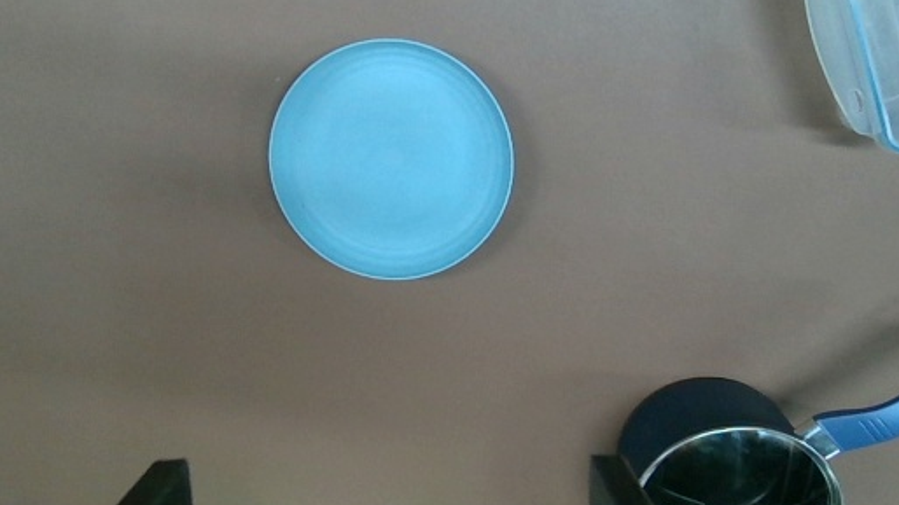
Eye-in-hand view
If I'm looking through this camera, how far away is the blue plate seen at (392, 158)? Reply in plain English.
=> It's about 572 mm away.
For this frame, decide whether the end effector is aligned with the blue plate seen at (392, 158) to within 40 mm.
=> no
